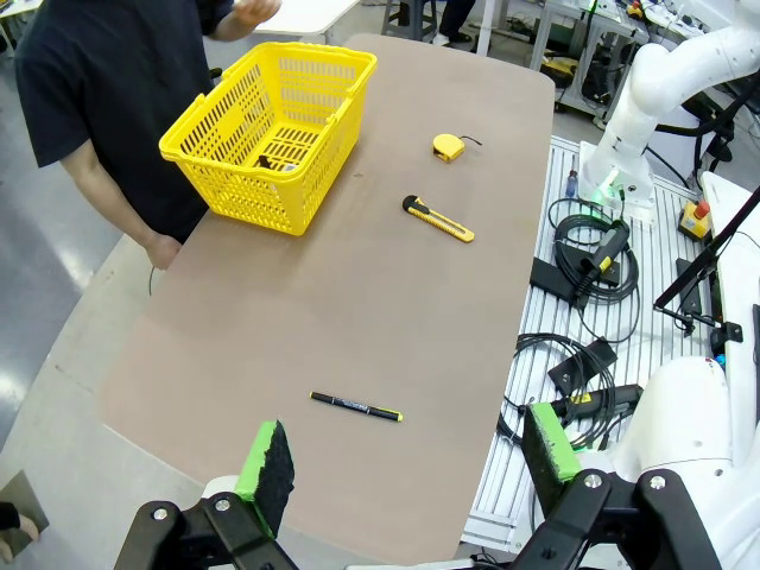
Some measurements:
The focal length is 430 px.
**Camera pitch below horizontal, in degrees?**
60 deg

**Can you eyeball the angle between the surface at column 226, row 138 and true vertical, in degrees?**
5 deg

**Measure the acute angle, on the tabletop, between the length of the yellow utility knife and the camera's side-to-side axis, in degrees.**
38 deg

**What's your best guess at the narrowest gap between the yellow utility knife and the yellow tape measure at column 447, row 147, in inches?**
5 inches

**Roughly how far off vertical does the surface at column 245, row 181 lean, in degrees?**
13 deg

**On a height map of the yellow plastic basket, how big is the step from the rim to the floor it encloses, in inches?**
7 inches

